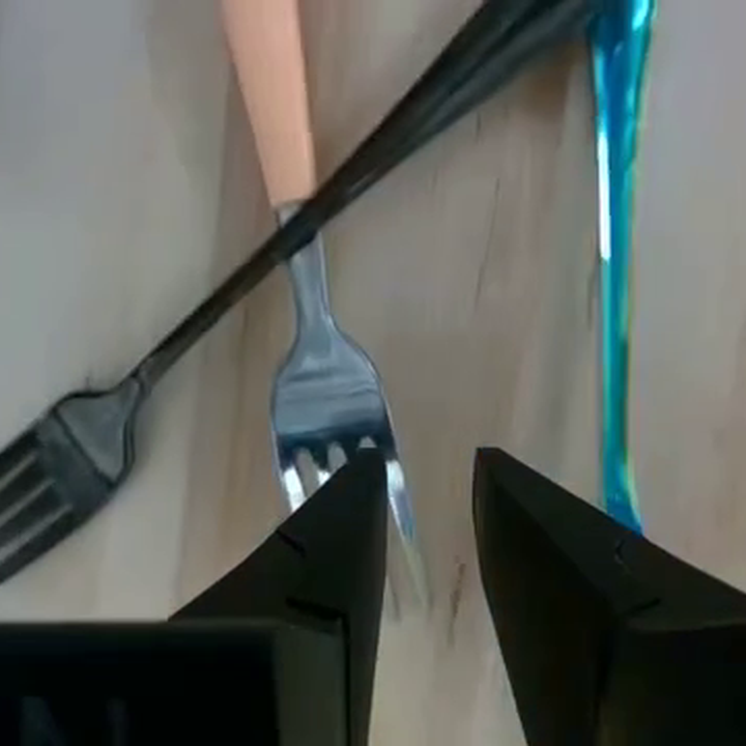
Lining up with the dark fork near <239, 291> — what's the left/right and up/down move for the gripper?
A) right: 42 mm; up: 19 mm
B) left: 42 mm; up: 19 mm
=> B) left: 42 mm; up: 19 mm
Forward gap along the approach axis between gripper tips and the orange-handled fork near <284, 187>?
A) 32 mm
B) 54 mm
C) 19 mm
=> B) 54 mm
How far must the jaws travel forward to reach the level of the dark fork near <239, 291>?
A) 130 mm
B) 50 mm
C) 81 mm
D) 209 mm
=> B) 50 mm
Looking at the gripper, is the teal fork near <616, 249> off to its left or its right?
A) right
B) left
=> A) right
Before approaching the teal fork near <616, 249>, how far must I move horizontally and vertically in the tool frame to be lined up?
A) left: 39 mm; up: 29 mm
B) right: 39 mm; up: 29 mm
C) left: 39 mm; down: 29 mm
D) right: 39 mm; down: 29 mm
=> B) right: 39 mm; up: 29 mm
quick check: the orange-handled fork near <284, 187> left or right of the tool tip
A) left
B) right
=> A) left
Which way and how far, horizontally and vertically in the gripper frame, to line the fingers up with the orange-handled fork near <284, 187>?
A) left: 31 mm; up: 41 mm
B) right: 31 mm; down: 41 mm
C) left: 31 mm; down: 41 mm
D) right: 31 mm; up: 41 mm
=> A) left: 31 mm; up: 41 mm
